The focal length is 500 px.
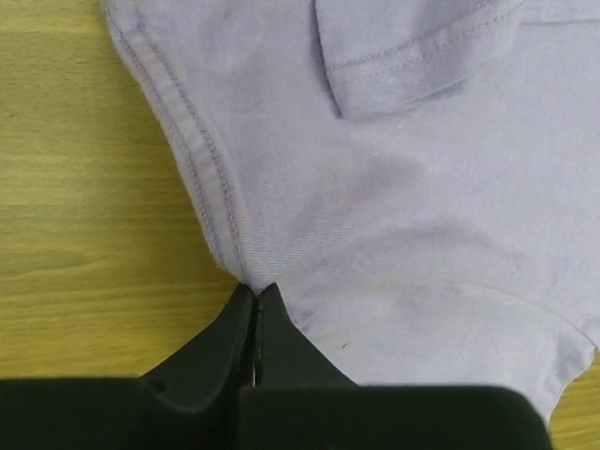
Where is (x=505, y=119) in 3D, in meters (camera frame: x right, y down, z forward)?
(0.085, -0.043, 0.210)

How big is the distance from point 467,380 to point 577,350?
0.065 metres

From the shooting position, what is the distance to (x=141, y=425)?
3.7 cm

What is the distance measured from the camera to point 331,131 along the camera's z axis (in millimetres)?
192

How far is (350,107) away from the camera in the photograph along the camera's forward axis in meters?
0.187

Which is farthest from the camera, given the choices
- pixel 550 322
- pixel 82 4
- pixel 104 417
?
pixel 550 322

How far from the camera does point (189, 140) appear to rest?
0.169 m

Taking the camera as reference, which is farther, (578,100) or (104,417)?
(578,100)

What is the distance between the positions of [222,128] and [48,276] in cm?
8.8

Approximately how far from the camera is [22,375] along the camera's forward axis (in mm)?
201

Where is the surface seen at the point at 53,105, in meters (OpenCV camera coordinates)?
(-0.083, -0.040, 0.164)

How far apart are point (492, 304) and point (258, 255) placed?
0.436ft

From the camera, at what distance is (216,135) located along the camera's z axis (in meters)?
0.176

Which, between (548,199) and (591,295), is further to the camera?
(591,295)

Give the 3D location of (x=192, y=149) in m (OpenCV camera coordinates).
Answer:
(-0.037, -0.026, 0.170)

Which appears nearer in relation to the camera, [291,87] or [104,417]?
[104,417]

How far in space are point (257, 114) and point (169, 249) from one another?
6.2 centimetres

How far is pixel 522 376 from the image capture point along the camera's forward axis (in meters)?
0.269

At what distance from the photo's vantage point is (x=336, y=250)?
20.8 centimetres

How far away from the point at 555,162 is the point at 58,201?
0.206 metres

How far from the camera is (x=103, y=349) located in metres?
0.206

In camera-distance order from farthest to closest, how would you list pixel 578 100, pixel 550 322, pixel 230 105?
pixel 550 322 > pixel 578 100 > pixel 230 105

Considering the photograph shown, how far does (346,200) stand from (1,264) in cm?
13.3
